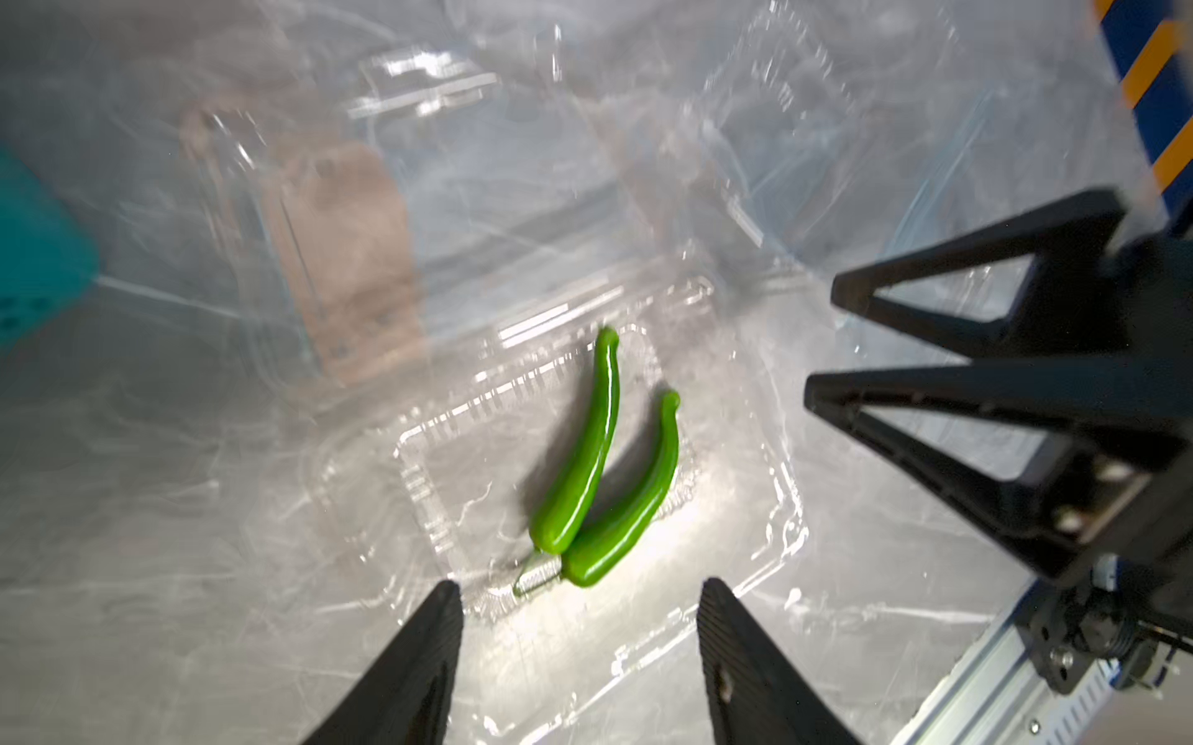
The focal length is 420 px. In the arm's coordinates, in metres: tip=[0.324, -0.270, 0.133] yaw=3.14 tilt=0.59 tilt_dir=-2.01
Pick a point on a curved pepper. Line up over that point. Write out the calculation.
Curved pepper: at (557, 521)
Where the gripper would land: (522, 491)
Error right in the image ≈ 0.014 m
Error up in the image ≈ -0.010 m
Image right, in the arm's axes = (cos(yaw), sin(yaw)) = (cos(3.14), sin(3.14)) = (-1.000, 0.002)
Image up, in the arm's axes = (-sin(yaw), cos(yaw)) = (-0.002, -1.000)
Move = error right · image right + error up · image up = 0.014 · (-1.000, 0.002) + (-0.010) · (-0.002, -1.000) = (-0.014, 0.010) m
New position = tip + move = (0.324, -0.270) + (-0.014, 0.010) = (0.310, -0.260) m
Length of the move = √((-0.014)² + 0.010²) = 0.017 m
Lined up before the move (within 0.02 m)? 0.017 < 0.02, so yes
